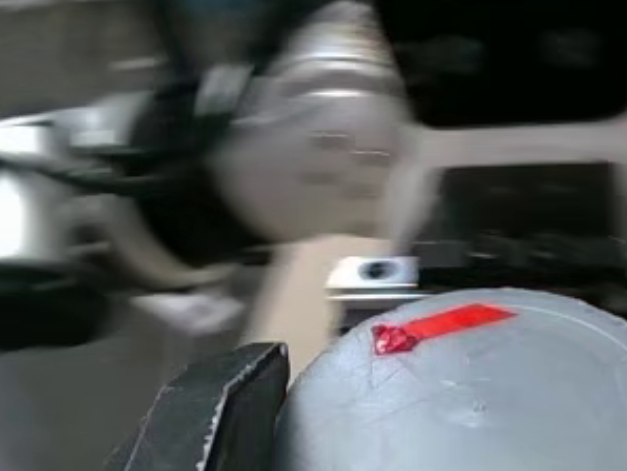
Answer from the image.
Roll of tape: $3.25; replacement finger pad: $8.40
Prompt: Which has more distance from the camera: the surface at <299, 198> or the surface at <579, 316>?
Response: The surface at <299, 198>

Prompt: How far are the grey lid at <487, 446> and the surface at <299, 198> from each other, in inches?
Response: 6.9 inches

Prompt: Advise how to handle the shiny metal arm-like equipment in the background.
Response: Keep clear while it's moving.

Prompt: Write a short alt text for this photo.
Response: A close view of a scuffed grey rounded object beside a dark gripper finger, with blurred robotic equipment behind.

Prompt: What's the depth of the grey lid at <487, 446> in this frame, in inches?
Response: 3.3 inches

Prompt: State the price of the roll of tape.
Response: $3.25

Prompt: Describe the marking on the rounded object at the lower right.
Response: It has a bright red strip, crumpled at its left end, on a scratched grey surface.

